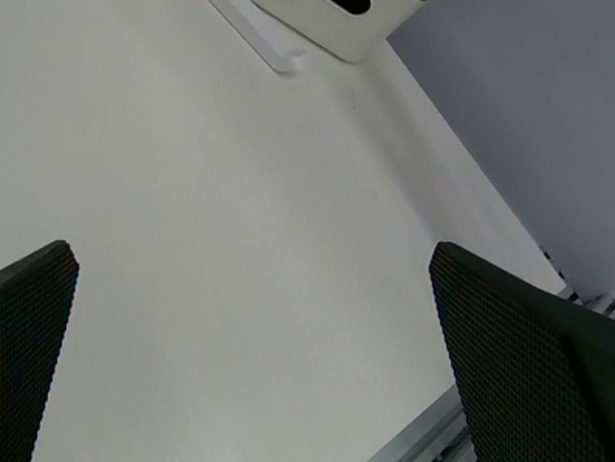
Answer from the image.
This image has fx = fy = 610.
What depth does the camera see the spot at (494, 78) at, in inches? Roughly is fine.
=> It's 33 in away.
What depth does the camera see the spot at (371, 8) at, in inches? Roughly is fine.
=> It's 26 in away.
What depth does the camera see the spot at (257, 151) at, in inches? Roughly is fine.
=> It's 21 in away.
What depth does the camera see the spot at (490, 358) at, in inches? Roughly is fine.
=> It's 5 in away.
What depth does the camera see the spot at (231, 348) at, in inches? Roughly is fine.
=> It's 16 in away.
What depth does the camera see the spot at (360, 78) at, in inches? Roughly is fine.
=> It's 29 in away.
